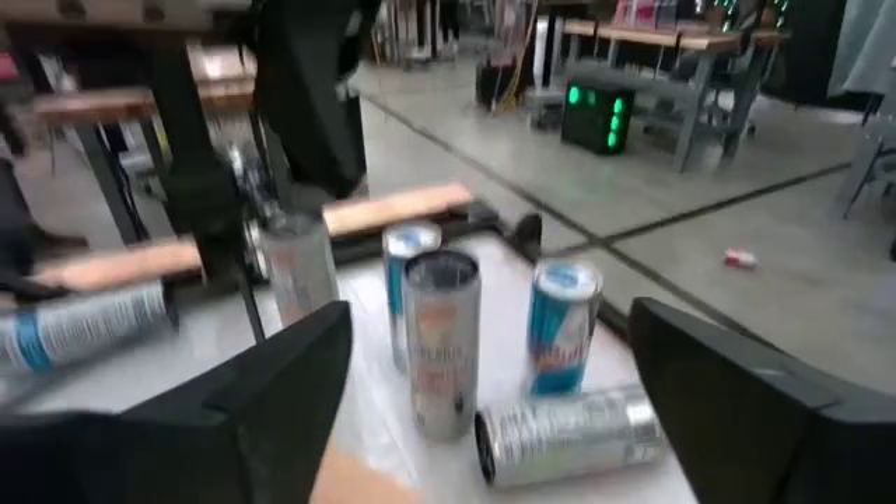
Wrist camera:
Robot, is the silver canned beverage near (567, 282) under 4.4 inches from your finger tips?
No.

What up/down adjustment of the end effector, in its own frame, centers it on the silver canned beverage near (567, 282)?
3.4 inches down.

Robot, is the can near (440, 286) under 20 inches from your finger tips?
Yes.

